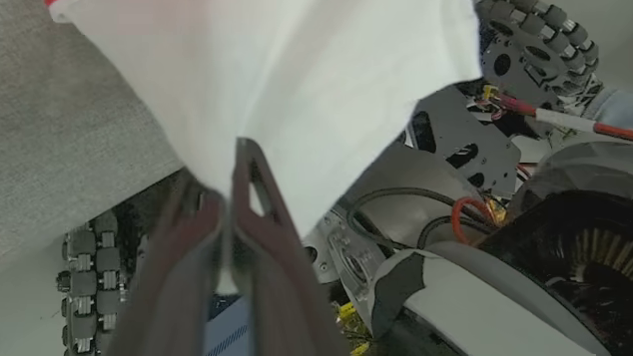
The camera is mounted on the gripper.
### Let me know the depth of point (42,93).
17.3 centimetres

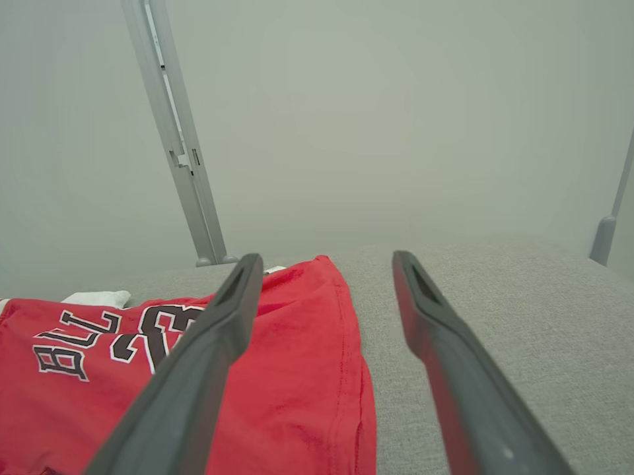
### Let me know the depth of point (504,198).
76.7 centimetres

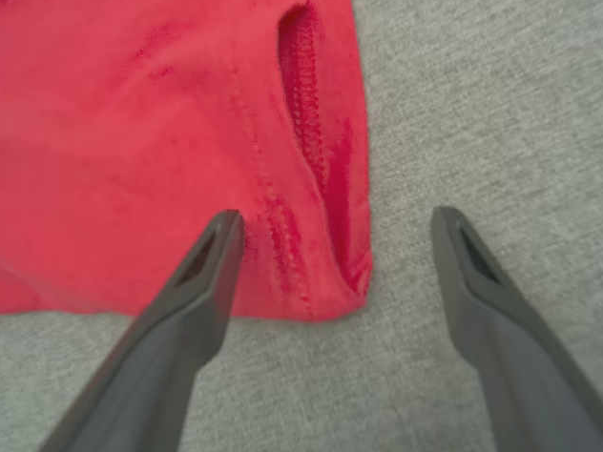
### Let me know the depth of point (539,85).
10.0 centimetres

